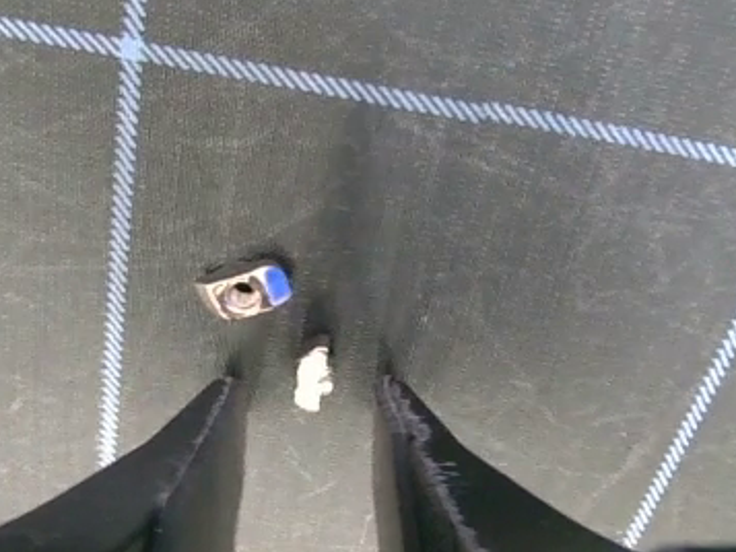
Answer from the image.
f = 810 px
The surface at (42, 279) has a depth from the camera of 5.4 inches.
From the viewpoint of this photo, the surface at (56, 410) is 5.9 inches away.
When the surface at (240, 60) and the surface at (640, 307) are compared by distance to the camera, the closer is the surface at (240, 60).
Along the camera's viewing axis, the surface at (44, 437) is 6.0 inches out.
Seen from the camera, the surface at (349, 101) lies at a depth of 4.9 inches.
In the real scene, the surface at (349, 101) and the surface at (56, 410) are separated by 3.2 inches, point to point.
The distance separating the surface at (44, 437) and the surface at (180, 95) is roughly 2.9 inches.
Relative to the camera, the surface at (180, 95) sits at a depth of 4.9 inches.
